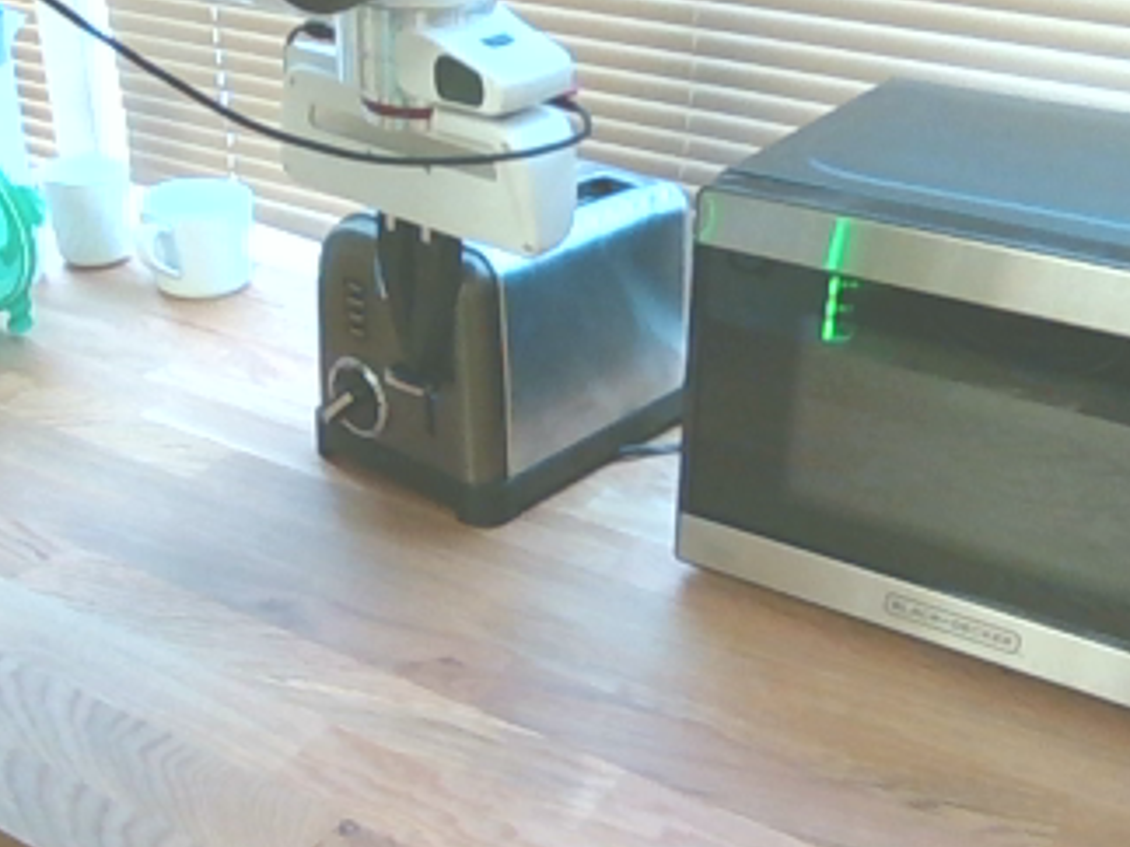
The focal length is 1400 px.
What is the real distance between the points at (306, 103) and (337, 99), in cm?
2.7
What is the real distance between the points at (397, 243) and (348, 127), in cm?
7.0
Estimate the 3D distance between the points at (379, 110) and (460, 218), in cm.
7.1
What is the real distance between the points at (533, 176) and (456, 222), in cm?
6.8
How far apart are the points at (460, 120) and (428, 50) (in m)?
0.038
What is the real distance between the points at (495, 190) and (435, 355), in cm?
13.4
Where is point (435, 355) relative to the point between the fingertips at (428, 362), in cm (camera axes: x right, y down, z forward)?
0.5, -0.3, -1.4
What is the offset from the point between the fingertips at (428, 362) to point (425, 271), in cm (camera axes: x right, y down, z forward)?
0.2, -4.8, -4.6
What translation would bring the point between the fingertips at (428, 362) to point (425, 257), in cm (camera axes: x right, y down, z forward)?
0.2, -5.5, -5.1
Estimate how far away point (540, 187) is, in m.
0.715
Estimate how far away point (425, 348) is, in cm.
83.2
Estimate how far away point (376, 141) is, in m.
0.777
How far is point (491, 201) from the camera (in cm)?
73.9
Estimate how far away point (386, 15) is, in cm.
70.1
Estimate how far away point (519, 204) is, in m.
0.727
